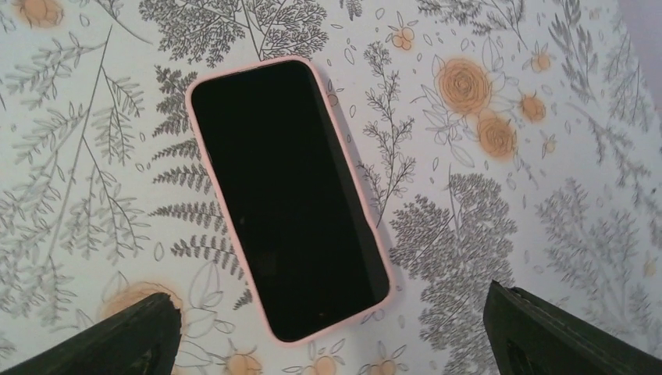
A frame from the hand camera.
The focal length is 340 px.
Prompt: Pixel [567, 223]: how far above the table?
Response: about 0.0 inches

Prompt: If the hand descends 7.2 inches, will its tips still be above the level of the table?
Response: no

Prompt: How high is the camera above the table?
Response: about 7.6 inches

